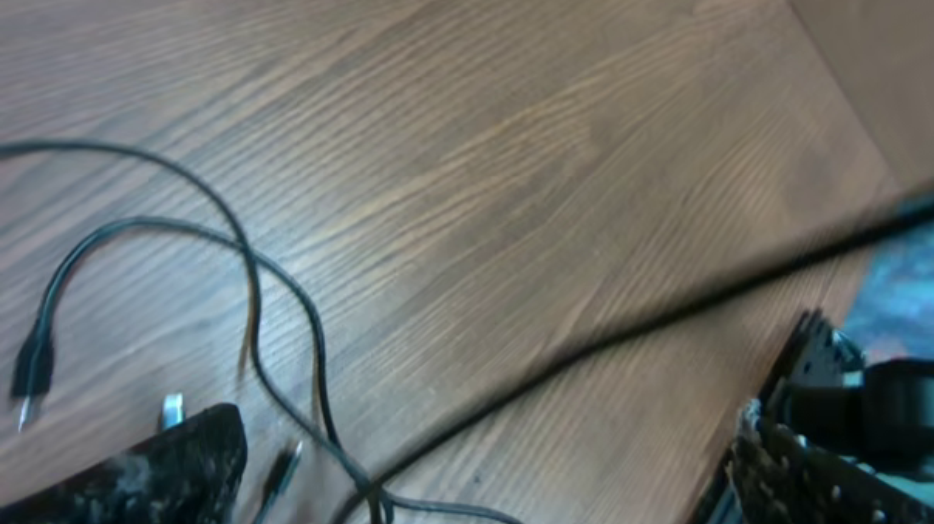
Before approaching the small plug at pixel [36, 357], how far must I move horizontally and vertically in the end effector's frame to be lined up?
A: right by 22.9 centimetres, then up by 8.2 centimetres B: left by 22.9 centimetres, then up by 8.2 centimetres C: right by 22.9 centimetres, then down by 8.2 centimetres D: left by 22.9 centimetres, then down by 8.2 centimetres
D
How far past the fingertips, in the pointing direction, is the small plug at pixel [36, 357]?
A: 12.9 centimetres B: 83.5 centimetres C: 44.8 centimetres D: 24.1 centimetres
A
